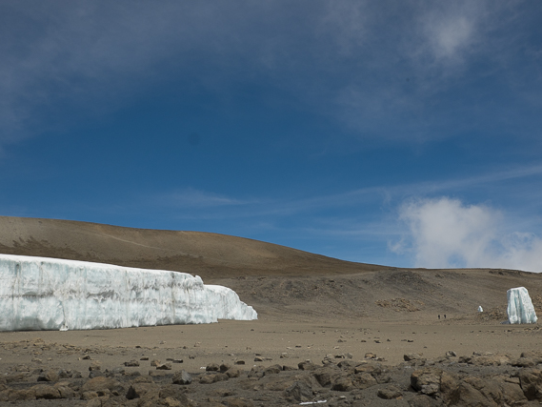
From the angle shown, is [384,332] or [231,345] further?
[384,332]

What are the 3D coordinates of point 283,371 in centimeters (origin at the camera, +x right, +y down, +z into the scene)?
(20, 269, 812)

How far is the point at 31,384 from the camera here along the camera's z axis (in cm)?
739

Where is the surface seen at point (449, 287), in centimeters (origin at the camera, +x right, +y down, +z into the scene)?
(2204, 1039, 6260)

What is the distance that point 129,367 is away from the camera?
9.23 meters

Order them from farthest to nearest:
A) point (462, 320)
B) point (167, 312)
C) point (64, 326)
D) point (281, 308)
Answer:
point (281, 308) → point (462, 320) → point (167, 312) → point (64, 326)

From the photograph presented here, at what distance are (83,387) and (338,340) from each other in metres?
10.4

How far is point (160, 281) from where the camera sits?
23.6 meters

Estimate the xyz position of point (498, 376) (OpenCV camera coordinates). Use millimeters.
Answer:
(2924, 2228, 6497)

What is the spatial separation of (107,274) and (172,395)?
15550 mm

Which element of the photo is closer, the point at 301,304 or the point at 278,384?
the point at 278,384

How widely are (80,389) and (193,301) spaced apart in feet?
63.1

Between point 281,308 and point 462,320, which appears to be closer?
point 462,320

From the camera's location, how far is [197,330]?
20689mm

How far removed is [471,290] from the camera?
63.4 meters

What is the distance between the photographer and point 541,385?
20.2 ft

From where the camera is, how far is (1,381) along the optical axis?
7.45 meters

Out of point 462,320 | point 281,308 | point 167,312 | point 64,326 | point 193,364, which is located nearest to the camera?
point 193,364

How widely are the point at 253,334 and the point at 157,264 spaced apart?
60.0 meters

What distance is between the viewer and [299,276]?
60526 mm

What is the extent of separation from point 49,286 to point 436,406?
15.7 m

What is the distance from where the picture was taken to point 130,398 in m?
6.02

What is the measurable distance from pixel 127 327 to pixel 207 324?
5102 millimetres
